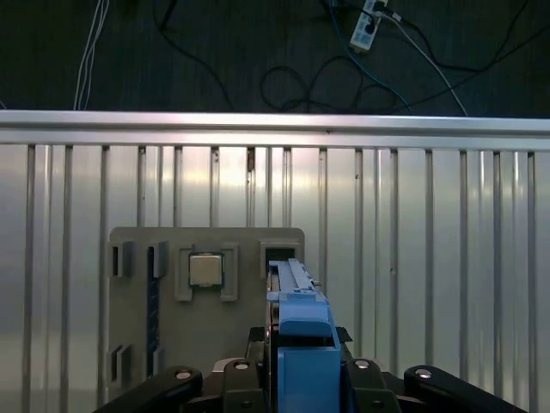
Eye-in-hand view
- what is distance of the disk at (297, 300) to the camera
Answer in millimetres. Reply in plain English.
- Roughly 135 mm from the viewpoint.
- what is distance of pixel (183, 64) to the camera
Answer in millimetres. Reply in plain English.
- Roughly 1219 mm from the viewpoint.
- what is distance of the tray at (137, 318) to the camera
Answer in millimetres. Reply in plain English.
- Roughly 359 mm from the viewpoint.
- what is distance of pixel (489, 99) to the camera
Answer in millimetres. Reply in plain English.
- Roughly 1245 mm from the viewpoint.
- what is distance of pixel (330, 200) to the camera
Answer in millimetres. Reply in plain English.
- Roughly 379 mm from the viewpoint.
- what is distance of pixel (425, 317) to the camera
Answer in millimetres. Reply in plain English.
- Roughly 377 mm from the viewpoint.
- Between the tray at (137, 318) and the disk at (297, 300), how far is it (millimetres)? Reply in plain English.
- Looks like 282 mm.
